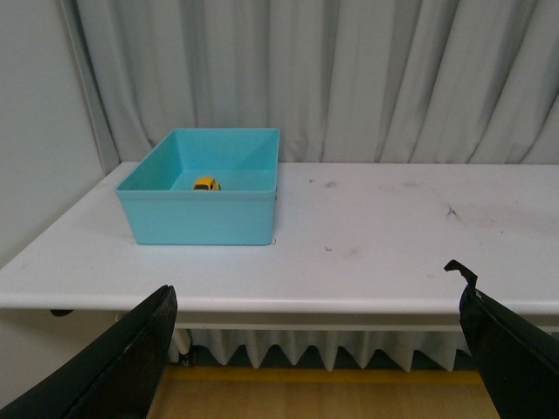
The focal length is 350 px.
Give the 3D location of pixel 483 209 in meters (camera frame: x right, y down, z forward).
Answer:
(0.385, -0.010, 0.652)

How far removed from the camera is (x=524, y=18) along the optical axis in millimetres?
622

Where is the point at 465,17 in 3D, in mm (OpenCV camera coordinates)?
(332, -353, 616)

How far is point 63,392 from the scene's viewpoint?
0.063m

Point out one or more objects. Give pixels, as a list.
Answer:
- toy (205, 184)
- bin (203, 217)

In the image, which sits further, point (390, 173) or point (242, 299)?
point (390, 173)

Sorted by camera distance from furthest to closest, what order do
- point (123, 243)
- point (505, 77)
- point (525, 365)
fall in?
1. point (505, 77)
2. point (123, 243)
3. point (525, 365)

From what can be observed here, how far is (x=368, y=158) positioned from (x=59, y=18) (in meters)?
0.643

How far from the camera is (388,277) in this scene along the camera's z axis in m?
0.498

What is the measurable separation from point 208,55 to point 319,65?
216 mm

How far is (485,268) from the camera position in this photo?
0.515 metres

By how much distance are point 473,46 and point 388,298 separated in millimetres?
509

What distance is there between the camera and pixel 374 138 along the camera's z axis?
738mm

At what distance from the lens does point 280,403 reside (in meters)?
0.920

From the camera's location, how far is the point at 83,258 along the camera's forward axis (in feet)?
1.743

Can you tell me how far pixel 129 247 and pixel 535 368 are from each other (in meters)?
0.565

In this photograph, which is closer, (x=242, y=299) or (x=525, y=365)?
(x=525, y=365)

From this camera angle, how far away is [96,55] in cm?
66.4
